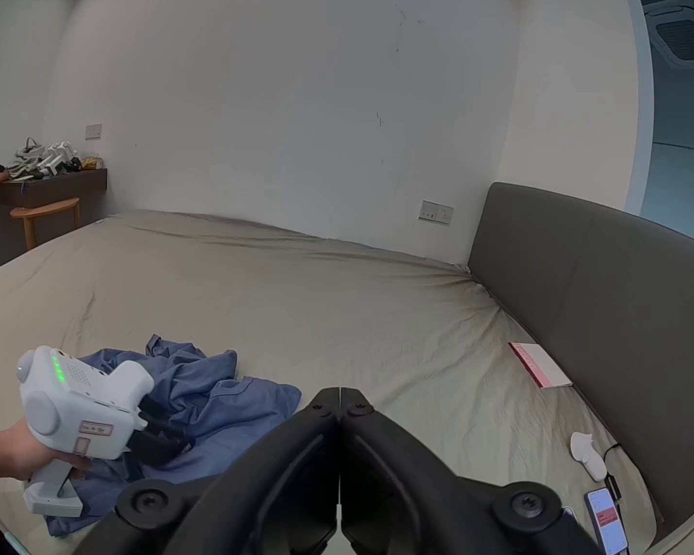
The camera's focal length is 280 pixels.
closer to camera (point (408, 334) vs point (495, 200)) - point (408, 334)
point (275, 230) → point (548, 206) length - 123 cm
nearer item, point (473, 469) vs point (405, 383) - point (473, 469)
direct distance point (473, 469)–point (503, 202) - 115 cm
closest to lens, point (548, 206) or point (503, 202) - point (548, 206)
